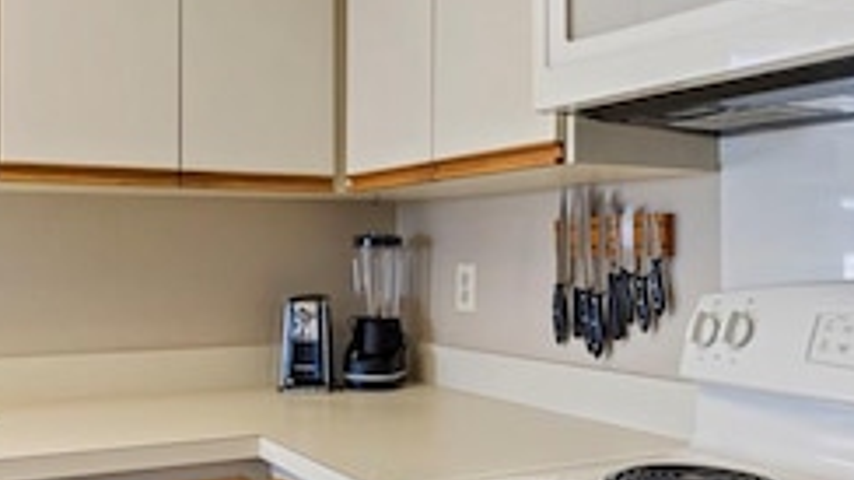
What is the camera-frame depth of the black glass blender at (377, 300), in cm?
241.7
